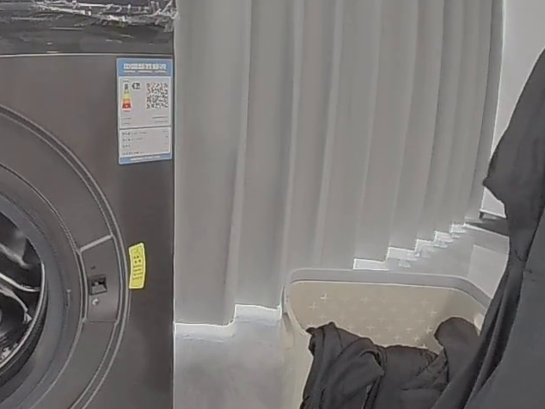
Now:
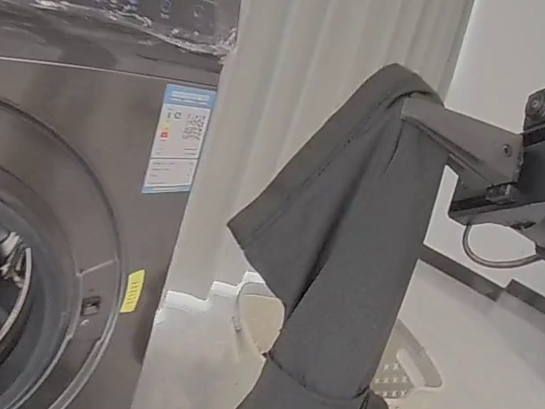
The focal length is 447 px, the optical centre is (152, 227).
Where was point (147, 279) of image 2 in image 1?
[150, 254]
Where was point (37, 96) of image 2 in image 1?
[0, 87]
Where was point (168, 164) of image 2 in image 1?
[139, 133]
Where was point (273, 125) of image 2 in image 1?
[313, 118]
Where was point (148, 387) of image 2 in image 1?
[221, 397]
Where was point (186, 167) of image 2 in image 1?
[160, 134]
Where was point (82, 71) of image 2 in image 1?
[30, 58]
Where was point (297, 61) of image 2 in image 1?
[322, 49]
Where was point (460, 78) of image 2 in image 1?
[511, 38]
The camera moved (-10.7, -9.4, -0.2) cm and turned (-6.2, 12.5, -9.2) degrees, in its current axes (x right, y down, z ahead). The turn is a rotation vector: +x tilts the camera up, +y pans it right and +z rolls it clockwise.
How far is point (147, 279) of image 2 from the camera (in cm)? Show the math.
Match in image 1: (150, 254)
Lens distortion: small
With the camera's turn undone = (150, 254) rotated by (6.2, -12.5, 9.2) degrees = (51, 197)
Shift in x = 51 - 147 = -96 px
Pixels from centre = 51 - 152 = -101 px
Depth = (focal length × move right - pixels from centre × move ahead) / shift = (447 × (-10.7) - (-101) × (-0.2)) / (-96) = (-4782.9 - 20.2) / (-96) = -4803.1 / (-96) = 50.0 cm
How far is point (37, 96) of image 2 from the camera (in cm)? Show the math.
Match in image 1: (0, 87)
Lens distortion: too large to triangulate
Depth by eye ≈ 33.1 cm
